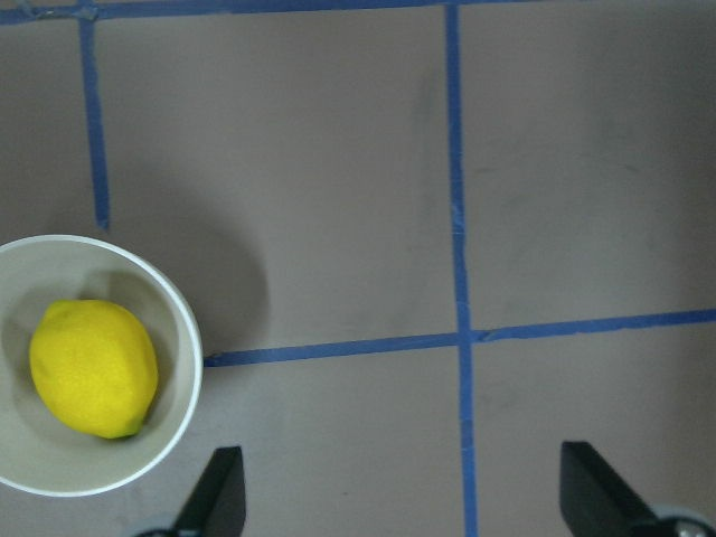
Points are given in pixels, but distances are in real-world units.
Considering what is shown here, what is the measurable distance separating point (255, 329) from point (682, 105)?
0.348 meters

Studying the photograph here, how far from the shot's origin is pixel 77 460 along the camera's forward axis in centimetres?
31.9

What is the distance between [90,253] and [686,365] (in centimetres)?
43.3

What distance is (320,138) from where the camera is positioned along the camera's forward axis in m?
0.357

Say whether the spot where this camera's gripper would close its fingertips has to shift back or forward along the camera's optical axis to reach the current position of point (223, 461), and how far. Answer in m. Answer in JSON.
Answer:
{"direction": "back", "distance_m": 0.025}

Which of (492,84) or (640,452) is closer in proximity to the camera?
(492,84)

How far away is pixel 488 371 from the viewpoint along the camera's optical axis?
1.263 ft

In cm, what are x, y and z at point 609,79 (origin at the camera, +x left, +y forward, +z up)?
(-17.7, 37.0, 13.4)

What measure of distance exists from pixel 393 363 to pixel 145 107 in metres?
0.244

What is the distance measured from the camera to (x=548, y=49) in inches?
14.32

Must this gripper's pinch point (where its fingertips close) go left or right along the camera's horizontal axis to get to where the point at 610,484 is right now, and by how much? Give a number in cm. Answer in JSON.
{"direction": "right", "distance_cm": 4.5}

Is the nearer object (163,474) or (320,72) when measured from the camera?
(320,72)

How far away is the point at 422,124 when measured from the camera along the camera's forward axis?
0.362 meters

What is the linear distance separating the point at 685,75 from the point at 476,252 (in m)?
0.198

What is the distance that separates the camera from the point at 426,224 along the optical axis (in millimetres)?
370

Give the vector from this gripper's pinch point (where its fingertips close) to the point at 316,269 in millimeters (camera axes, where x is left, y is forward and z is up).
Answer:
(43, 206, 57)

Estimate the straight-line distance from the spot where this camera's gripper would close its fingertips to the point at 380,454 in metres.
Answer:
0.238

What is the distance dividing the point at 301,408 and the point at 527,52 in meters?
0.299

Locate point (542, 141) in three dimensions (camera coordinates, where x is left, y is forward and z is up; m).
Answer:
(-0.129, 0.370, 0.090)

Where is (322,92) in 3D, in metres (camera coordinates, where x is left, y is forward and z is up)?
(0.026, 0.354, 0.120)

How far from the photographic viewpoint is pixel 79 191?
34.9 cm

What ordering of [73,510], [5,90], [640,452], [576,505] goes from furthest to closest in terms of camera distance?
[640,452] → [73,510] → [5,90] → [576,505]

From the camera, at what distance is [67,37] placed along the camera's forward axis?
338mm

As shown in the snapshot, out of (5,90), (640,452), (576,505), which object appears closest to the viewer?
(576,505)

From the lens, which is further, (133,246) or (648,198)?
(648,198)

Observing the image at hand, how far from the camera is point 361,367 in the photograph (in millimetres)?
377

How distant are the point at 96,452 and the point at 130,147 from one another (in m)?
0.199
